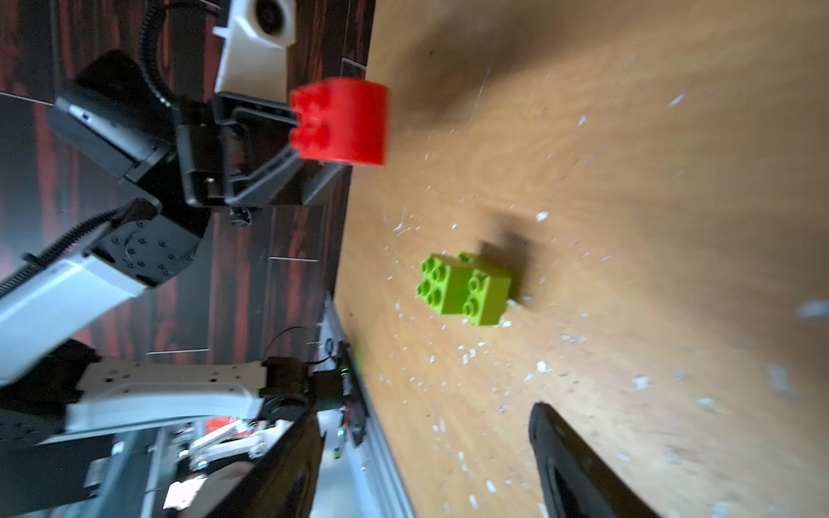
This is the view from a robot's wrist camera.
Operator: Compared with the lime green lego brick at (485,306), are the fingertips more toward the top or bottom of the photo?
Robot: bottom
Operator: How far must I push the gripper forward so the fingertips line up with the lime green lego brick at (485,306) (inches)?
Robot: around 3.4 in
